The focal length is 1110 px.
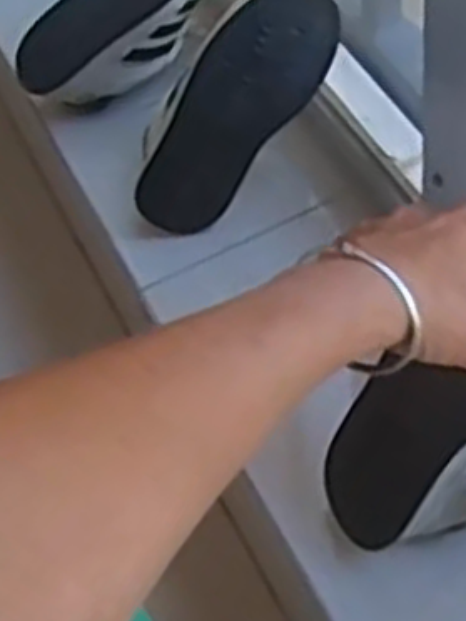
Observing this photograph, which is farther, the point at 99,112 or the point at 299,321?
the point at 99,112

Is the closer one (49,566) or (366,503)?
(49,566)

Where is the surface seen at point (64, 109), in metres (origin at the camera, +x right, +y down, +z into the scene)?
(-0.122, -0.146, 0.793)

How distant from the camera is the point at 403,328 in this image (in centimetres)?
42.3

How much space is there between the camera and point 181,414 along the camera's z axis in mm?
326

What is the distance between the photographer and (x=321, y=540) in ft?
1.99

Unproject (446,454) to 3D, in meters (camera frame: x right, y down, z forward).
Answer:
(0.103, 0.069, 0.546)

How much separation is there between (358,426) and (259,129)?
207 millimetres

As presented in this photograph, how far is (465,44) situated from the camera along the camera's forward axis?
19.82 inches

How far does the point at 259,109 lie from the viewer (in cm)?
67.5

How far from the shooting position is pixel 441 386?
1.801 feet

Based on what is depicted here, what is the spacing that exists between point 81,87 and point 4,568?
1.739 ft

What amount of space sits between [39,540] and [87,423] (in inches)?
1.41

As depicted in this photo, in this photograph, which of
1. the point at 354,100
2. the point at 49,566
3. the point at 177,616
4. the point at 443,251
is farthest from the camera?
the point at 177,616

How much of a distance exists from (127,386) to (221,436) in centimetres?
3.7

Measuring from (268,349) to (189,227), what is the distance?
1.219 ft

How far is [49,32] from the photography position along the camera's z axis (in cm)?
77.6

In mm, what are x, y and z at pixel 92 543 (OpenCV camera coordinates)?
(-36, 60, 297)

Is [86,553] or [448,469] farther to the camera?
[448,469]

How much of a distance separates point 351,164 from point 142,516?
489mm

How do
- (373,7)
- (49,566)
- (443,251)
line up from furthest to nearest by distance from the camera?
(373,7) > (443,251) > (49,566)

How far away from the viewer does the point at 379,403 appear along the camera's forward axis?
0.57 metres

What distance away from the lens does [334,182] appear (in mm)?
778
